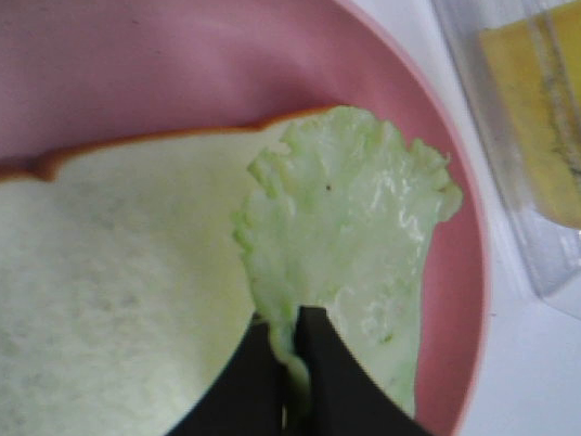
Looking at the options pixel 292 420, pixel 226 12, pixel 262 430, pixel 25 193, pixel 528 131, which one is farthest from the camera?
pixel 528 131

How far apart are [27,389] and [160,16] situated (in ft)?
0.36

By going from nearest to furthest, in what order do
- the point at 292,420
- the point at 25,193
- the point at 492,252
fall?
the point at 292,420, the point at 25,193, the point at 492,252

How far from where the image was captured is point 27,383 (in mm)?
142

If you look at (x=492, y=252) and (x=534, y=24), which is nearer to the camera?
(x=534, y=24)

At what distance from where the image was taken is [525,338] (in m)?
0.25

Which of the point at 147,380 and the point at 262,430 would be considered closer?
the point at 262,430

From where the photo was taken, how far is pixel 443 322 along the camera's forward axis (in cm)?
20.2

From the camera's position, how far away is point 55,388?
14.4cm

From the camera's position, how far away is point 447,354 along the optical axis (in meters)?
0.20

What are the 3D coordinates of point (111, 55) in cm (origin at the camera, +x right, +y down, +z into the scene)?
(-5.3, -4.8, 15.8)

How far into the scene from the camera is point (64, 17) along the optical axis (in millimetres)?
149

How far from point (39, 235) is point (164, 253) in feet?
0.10

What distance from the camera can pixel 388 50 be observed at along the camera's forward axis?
16.8cm

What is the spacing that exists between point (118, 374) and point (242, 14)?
0.11 meters

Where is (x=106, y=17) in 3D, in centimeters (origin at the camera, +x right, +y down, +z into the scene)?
(-5.3, -5.8, 15.4)

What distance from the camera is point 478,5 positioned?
0.22m

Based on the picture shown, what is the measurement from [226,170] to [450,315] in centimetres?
10.4

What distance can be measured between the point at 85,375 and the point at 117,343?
0.01 meters

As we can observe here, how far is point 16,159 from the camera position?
0.496 feet

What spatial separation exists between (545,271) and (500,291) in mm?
24

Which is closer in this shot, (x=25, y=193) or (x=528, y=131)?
(x=25, y=193)

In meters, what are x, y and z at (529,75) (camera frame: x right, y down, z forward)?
(0.084, -0.050, 0.188)
